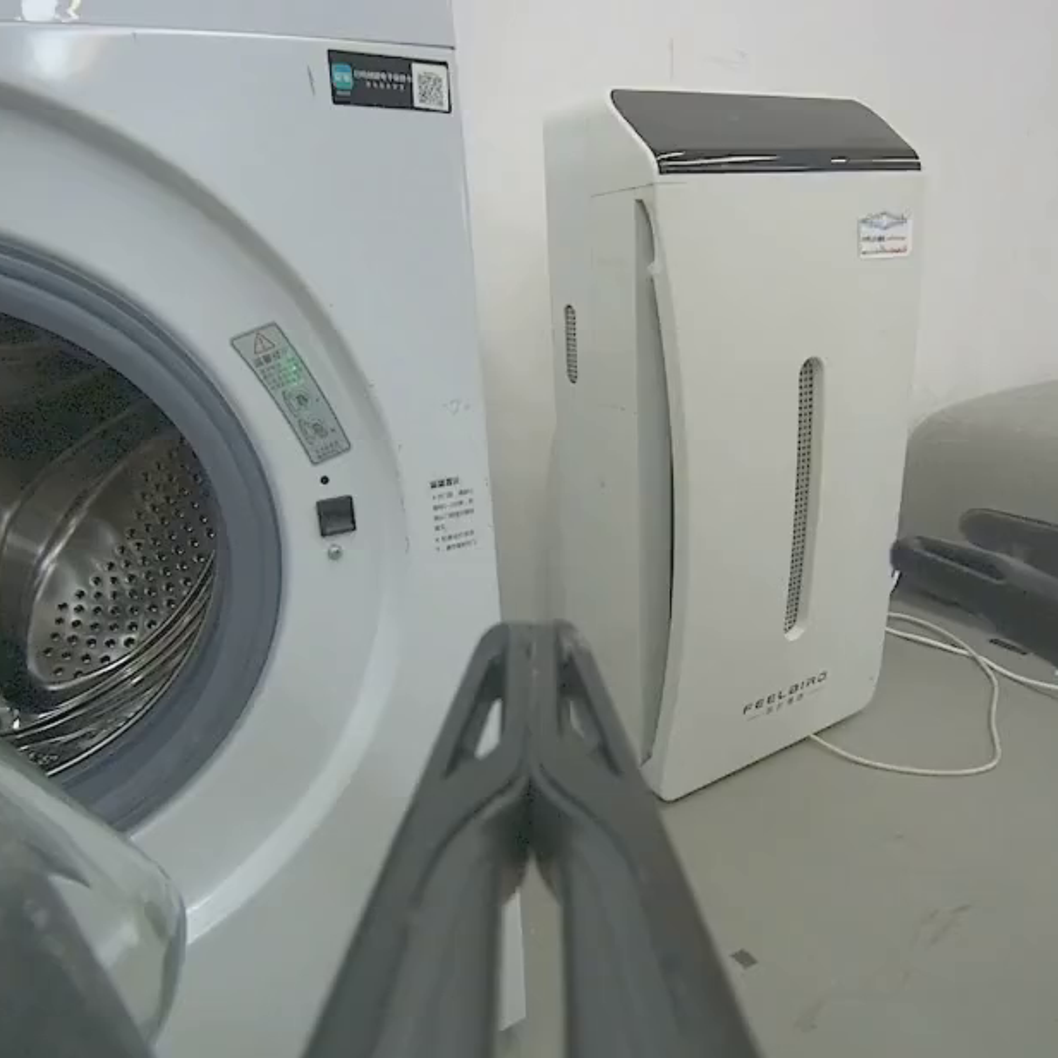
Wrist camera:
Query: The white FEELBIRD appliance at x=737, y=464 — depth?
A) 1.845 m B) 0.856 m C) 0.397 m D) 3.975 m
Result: B
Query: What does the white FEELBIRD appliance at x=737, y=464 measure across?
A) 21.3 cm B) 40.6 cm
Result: B
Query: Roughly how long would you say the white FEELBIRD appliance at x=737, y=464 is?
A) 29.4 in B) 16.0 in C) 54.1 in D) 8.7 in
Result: A
